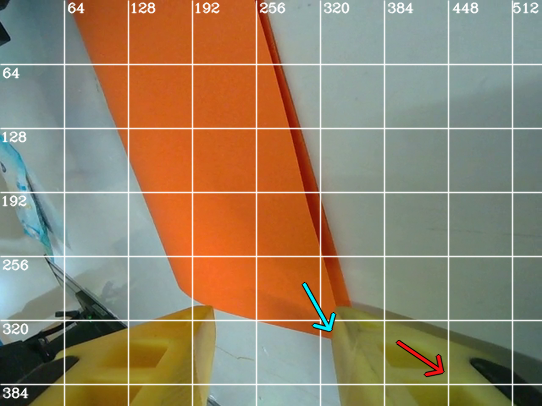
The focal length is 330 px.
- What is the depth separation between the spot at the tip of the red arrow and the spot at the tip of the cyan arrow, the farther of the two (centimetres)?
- ~4.8 cm
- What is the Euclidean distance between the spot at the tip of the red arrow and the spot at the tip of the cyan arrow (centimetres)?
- ~5.0 cm
